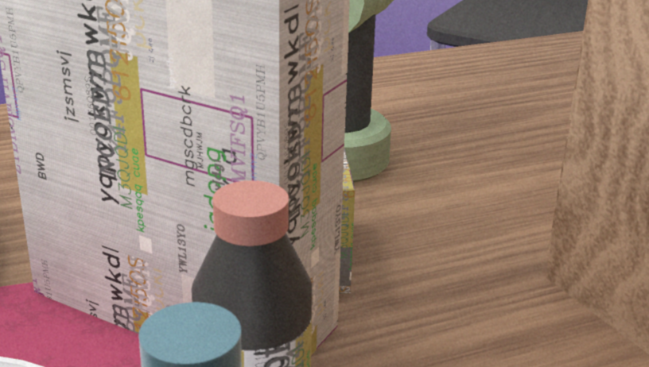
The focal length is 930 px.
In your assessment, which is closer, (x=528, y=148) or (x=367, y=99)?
(x=367, y=99)

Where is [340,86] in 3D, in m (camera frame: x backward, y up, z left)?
(-0.449, 0.047, -0.008)

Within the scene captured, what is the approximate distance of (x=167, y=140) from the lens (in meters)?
0.442

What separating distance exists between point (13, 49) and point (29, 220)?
0.103 meters

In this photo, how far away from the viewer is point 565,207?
54.5 cm

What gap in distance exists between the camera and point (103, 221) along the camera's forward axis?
489 millimetres

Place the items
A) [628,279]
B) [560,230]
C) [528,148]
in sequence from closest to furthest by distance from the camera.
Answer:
1. [628,279]
2. [560,230]
3. [528,148]

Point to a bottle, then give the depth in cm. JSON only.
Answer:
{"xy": [258, 277], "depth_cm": 36.4}

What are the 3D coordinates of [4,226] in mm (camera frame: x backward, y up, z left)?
(-615, -29, 213)

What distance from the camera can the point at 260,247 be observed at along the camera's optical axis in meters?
0.364

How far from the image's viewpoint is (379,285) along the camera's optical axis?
22.20 inches

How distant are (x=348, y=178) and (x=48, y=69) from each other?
0.176m

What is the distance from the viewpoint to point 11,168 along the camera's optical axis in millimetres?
689

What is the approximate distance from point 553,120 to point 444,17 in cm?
95.2

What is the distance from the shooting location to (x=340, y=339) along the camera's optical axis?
1.692ft

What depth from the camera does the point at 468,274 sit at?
1.893 feet

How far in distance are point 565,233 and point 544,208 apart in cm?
10.5

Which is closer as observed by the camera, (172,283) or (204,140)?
(204,140)
